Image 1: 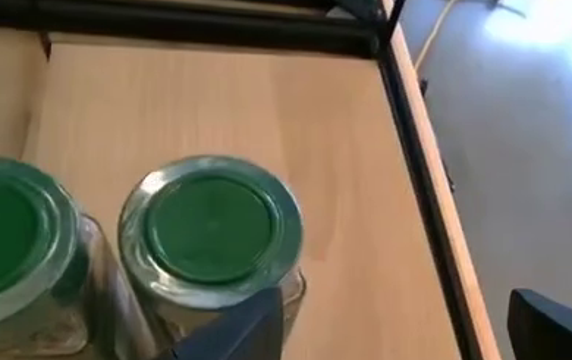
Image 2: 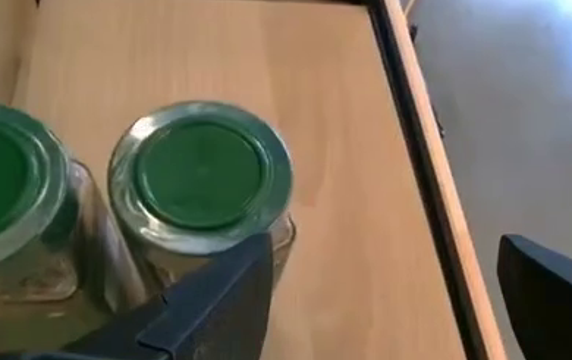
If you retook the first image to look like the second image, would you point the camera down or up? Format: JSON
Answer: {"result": "down"}
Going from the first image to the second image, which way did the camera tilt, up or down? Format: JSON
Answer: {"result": "down"}
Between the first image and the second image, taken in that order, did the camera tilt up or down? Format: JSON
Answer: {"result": "down"}
